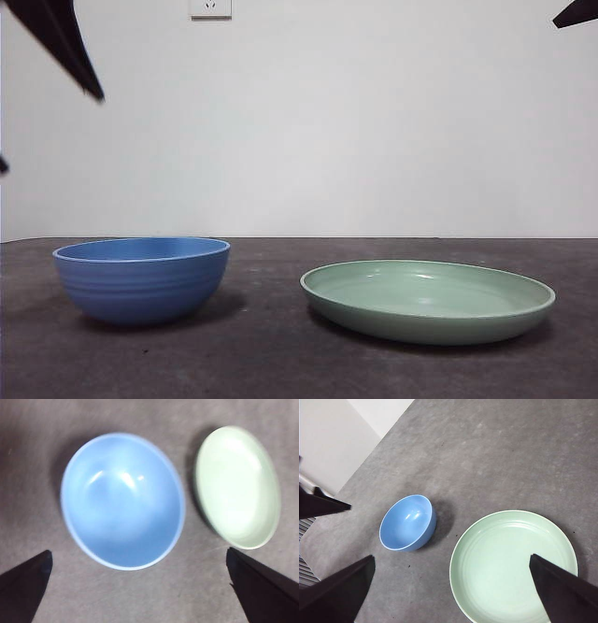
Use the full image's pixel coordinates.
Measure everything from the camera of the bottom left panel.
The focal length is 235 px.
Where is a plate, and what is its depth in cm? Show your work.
Location: (238, 486)
Endpoints: (217, 429), (256, 548)
Apparent size = sqrt((256 - 217)^2 + (548 - 429)^2) = 125 px
Actual size: about 19.7 cm
Distance = focal length * actual size / apparent size = 235 * 19.7 / 125 = 37.0 cm
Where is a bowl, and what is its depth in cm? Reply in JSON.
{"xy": [123, 500], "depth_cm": 28.6}
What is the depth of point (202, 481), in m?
0.361
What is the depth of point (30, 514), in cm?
23.6
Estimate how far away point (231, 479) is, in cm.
40.2
